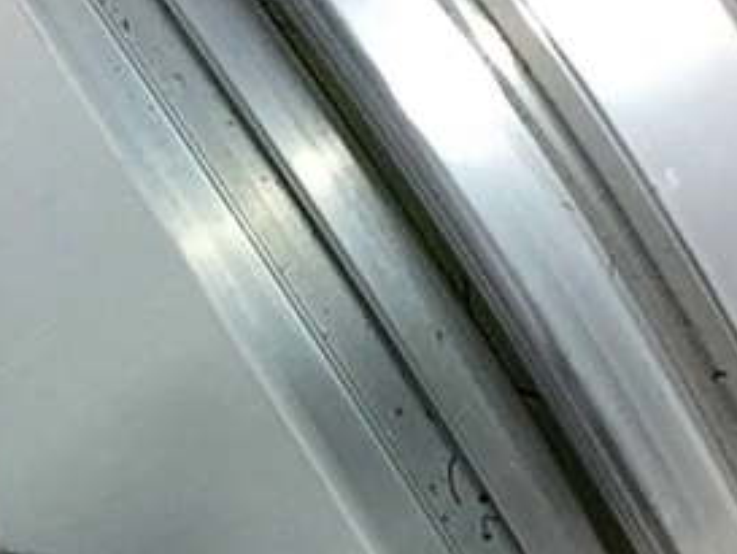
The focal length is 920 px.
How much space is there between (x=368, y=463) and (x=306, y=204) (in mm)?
32

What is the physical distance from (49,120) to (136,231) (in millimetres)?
19

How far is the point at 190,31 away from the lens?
0.360ft

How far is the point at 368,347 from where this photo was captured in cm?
11.0

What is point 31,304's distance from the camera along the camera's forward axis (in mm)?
110

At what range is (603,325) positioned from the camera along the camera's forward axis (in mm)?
99

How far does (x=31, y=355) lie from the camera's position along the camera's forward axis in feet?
0.362

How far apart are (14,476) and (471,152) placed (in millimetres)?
69

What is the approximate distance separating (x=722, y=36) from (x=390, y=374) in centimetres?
5.6

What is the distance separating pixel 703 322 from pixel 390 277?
0.121 ft

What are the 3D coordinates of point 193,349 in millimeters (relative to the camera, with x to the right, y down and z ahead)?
(-21, 9, 111)

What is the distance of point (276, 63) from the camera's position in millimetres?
110

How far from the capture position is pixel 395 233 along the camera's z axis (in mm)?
110

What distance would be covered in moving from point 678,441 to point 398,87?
0.050 m

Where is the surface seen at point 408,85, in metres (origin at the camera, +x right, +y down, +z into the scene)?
(0.005, -0.021, 0.100)

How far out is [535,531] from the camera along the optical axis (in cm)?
10.9

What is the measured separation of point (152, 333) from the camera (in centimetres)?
11.0

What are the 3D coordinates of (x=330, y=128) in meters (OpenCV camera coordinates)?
(-0.004, -0.018, 0.110)
